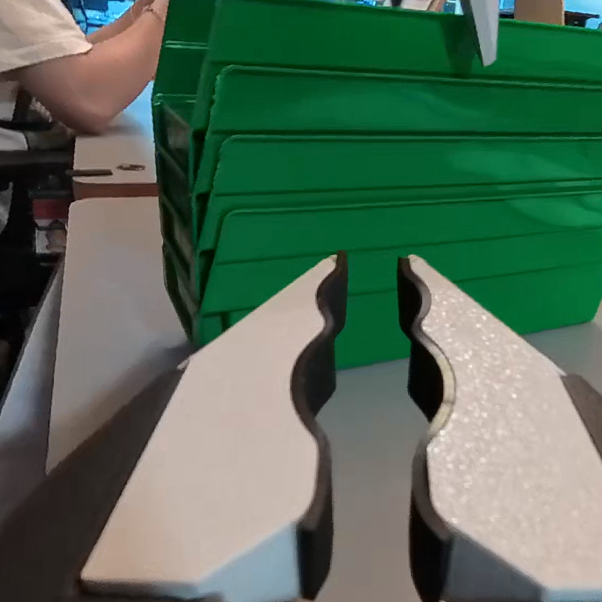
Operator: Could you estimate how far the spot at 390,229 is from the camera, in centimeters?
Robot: 29.4 cm
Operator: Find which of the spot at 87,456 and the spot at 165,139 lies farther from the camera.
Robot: The spot at 165,139
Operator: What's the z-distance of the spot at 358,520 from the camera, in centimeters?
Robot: 23.0 cm
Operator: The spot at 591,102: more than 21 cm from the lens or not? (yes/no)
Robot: Yes
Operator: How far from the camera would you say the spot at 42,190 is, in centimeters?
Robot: 97.5 cm
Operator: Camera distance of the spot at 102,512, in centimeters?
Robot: 7.5 cm
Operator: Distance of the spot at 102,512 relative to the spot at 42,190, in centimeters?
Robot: 99.1 cm
